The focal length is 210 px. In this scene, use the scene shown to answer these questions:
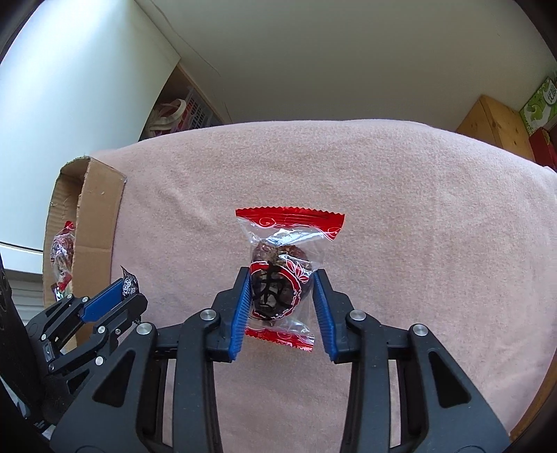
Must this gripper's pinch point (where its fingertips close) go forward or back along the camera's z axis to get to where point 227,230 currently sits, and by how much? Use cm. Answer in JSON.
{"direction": "forward", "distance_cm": 4.1}

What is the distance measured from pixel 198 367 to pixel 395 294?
0.441 feet

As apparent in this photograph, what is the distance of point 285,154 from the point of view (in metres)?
0.172

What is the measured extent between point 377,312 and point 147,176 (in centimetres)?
26.1

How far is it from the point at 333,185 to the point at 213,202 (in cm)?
10.1

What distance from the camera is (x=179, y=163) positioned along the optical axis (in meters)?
0.198

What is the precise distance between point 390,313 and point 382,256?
4.3 centimetres

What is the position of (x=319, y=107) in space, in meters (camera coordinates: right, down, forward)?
(0.130, -0.370, 0.628)

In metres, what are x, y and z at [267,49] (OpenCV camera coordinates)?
(-0.033, -0.441, 0.424)

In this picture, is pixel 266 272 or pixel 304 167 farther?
pixel 304 167

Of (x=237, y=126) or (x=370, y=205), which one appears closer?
(x=370, y=205)

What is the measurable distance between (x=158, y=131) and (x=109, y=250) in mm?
529

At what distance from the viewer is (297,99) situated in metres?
0.605

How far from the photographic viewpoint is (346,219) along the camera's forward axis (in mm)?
150

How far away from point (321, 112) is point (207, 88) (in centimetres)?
40.2

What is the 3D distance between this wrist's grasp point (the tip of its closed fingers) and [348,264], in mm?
50

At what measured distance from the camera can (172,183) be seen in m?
0.195

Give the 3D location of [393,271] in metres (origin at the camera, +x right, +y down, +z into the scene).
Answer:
(0.081, 0.036, 0.135)

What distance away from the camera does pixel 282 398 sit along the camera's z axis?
0.131m

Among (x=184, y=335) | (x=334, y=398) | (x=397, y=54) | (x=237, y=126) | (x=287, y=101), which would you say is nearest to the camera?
(x=184, y=335)

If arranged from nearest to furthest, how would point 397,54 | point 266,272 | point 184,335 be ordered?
point 184,335 → point 266,272 → point 397,54

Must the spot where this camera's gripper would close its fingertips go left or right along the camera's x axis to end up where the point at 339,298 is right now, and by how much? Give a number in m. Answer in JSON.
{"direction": "right", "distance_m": 0.025}

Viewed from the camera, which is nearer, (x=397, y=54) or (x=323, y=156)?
(x=323, y=156)

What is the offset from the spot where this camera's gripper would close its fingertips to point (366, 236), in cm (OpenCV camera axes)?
(6.1, -2.5, 1.6)

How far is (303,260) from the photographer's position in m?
0.101

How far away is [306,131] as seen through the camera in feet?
0.570

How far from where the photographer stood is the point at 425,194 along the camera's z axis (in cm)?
13.7
